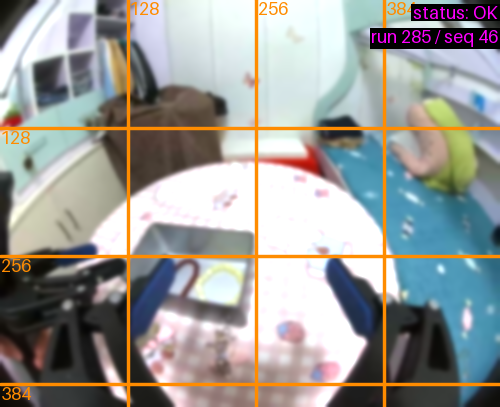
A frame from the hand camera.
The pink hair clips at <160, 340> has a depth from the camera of 17.3 centimetres.
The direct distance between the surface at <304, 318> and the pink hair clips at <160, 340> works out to 17.5 centimetres.
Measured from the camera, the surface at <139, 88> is 99.2 centimetres away.
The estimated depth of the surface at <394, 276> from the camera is 21.3 centimetres.
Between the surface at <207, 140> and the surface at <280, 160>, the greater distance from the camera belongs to the surface at <280, 160>.
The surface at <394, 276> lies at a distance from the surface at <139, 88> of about 150.8 centimetres.
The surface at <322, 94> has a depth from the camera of 127.6 centimetres.
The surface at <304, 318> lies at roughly 19.5 centimetres from the camera.
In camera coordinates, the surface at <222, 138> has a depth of 154.9 centimetres.
